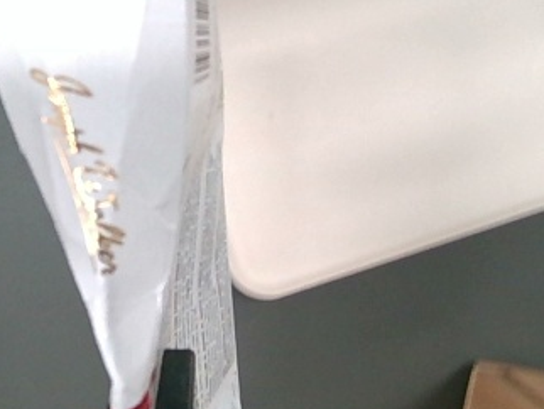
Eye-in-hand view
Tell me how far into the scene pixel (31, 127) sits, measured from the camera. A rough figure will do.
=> That's 107mm.
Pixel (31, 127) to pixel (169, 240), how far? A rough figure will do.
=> About 31mm apart.
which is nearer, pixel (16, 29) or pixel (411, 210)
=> That's pixel (16, 29).
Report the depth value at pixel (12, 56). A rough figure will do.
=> Maybe 105mm.
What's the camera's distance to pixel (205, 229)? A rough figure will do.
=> Roughly 162mm.
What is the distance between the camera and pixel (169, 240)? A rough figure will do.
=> Looks like 117mm.
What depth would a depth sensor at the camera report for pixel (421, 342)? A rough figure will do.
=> Somewhere near 554mm.
